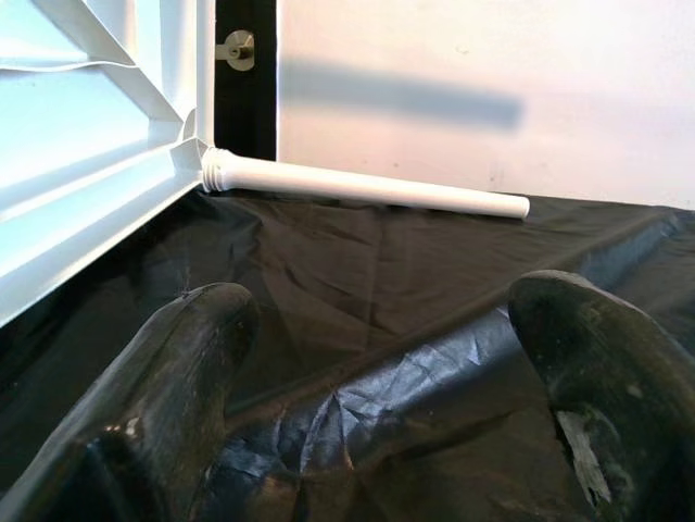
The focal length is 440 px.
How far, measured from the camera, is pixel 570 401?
0.253ft

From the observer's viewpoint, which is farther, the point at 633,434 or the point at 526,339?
the point at 526,339

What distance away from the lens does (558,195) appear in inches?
26.40

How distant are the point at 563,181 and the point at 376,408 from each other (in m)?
0.579

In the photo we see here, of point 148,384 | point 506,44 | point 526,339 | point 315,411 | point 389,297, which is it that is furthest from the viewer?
point 506,44

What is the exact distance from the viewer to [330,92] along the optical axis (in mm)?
665

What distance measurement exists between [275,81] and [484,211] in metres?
0.383

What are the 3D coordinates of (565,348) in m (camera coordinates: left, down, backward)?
(-0.039, 0.017, -0.079)

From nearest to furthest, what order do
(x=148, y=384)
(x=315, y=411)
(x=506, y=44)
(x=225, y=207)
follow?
1. (x=148, y=384)
2. (x=315, y=411)
3. (x=225, y=207)
4. (x=506, y=44)

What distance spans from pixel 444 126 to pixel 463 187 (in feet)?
0.320

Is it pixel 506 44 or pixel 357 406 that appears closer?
pixel 357 406

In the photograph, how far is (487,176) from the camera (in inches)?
26.65

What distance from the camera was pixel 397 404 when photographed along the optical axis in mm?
218

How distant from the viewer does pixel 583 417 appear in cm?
7.3

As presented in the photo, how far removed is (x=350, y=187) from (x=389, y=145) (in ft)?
0.694

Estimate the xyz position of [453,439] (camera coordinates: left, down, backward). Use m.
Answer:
(-0.049, 0.086, -0.204)

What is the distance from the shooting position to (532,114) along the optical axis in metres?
0.640

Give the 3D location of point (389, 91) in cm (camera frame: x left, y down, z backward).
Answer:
(-6.2, -24.3, -65.5)

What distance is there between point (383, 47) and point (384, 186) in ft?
0.848

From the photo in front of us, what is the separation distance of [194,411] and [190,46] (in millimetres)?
422

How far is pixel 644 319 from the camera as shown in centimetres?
7.0

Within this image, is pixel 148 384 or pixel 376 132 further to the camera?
pixel 376 132

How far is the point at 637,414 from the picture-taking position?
0.062m
